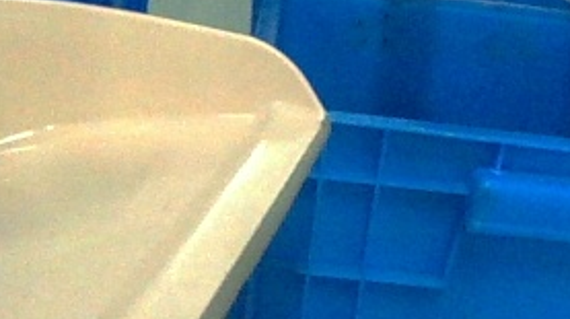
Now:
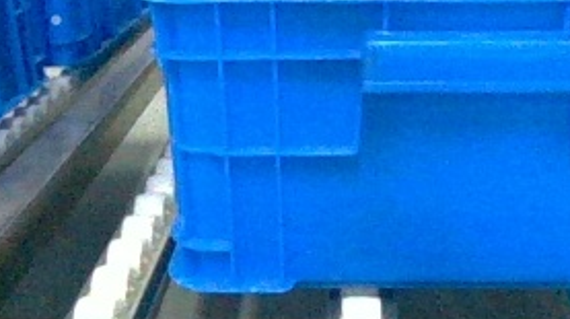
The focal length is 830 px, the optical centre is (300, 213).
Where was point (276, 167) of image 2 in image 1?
[358, 291]
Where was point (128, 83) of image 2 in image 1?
hidden
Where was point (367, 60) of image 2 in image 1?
[476, 199]
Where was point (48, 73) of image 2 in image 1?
hidden
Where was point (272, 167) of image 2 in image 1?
[354, 291]
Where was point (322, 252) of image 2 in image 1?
out of view
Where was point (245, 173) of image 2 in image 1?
[323, 293]
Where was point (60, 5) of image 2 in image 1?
hidden
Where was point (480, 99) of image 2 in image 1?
out of view
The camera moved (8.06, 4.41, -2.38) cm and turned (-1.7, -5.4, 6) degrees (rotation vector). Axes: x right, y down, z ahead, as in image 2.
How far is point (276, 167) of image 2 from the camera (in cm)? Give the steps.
In image 1: (358, 291)
Lens distortion: small
Corrected for the turn = (358, 291) rotated by (1.7, 5.4, -6) degrees = (444, 256)
Shift in x = 444 − 276 = 168 px
Pixels from centre = 444 − 300 = 144 px
Depth = (focal length × move right − pixels from centre × move ahead) / shift = (830 × 8.06 − 144 × (-2.38)) / 168 = (6689.8 − (-342.72)) / 168 = 7032.52 / 168 = 41.9 cm
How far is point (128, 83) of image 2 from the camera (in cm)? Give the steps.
In image 1: hidden, so can't triangulate
Depth by eye ≈ 83.1 cm
